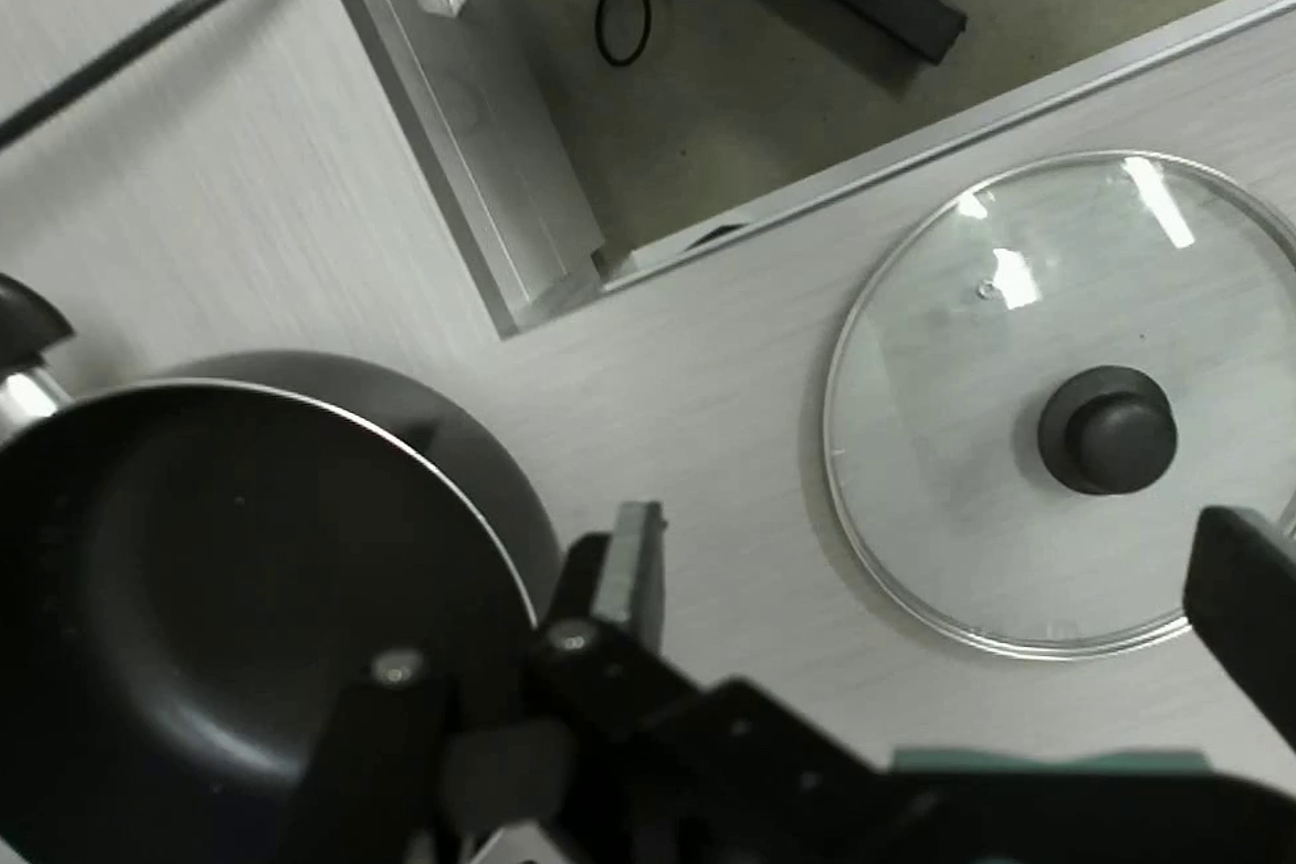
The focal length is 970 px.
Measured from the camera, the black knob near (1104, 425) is 44 centimetres away.
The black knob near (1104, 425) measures 6 centimetres across.
